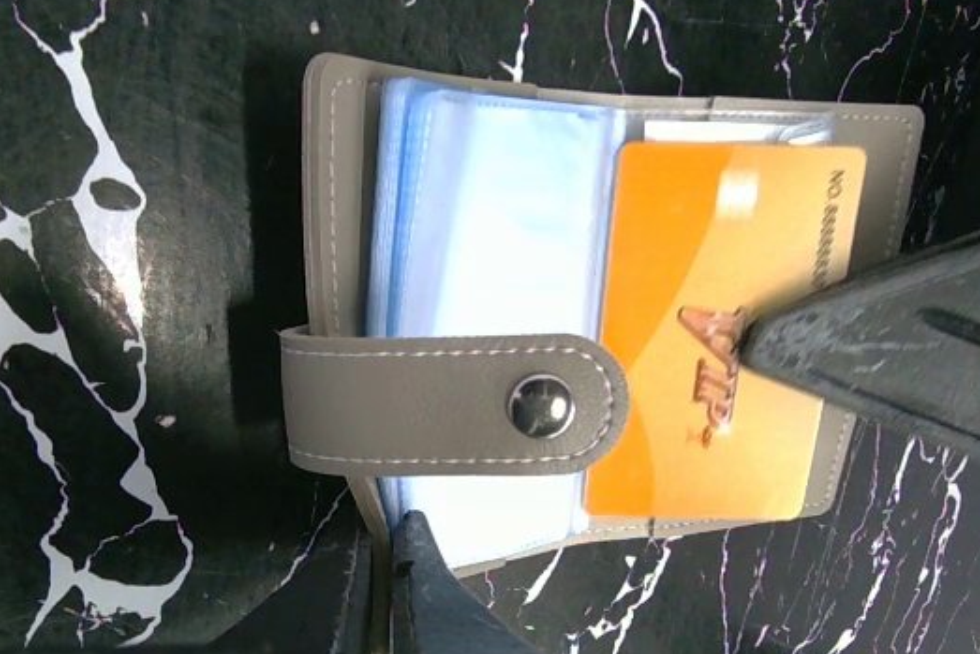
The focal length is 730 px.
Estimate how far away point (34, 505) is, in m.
0.119
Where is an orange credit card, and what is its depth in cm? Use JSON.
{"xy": [726, 229], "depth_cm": 15.4}
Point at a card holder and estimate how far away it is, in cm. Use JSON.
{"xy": [379, 407], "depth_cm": 10.8}
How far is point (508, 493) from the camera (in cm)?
15.9
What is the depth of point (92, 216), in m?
0.112
